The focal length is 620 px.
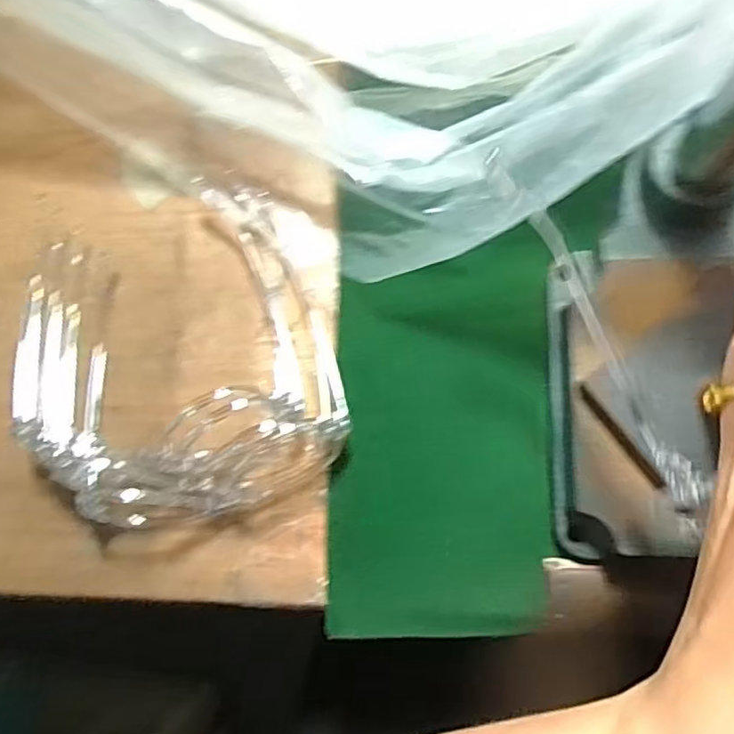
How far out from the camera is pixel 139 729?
0.85 metres

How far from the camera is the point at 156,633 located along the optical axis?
2.862ft

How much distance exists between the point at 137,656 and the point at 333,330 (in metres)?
0.75

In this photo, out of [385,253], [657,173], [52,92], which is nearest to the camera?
[657,173]

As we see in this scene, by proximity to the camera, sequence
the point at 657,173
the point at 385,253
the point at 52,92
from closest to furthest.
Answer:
1. the point at 657,173
2. the point at 385,253
3. the point at 52,92

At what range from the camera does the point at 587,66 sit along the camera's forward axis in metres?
0.29

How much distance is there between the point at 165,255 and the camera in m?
0.34

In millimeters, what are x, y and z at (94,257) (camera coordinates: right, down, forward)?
(-151, -60, 340)

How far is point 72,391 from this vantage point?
32.6 centimetres

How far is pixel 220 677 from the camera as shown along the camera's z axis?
3.080 ft

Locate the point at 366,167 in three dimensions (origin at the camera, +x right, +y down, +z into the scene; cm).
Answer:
(-0.1, -9.5, 29.8)

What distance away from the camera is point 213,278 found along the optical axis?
1.105 ft

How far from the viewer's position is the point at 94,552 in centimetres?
31.9

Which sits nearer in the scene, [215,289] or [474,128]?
[474,128]

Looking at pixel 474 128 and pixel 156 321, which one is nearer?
pixel 474 128

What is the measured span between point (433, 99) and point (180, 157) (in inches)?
5.55

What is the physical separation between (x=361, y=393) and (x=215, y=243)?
118 millimetres

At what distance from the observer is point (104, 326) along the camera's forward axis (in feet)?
1.10

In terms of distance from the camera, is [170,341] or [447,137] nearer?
[447,137]

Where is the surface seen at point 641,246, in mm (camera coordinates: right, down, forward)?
(126, -55, 292)

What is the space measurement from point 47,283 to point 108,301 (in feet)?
0.11

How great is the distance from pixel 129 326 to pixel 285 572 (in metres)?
0.15

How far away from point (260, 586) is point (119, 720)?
2.331 ft
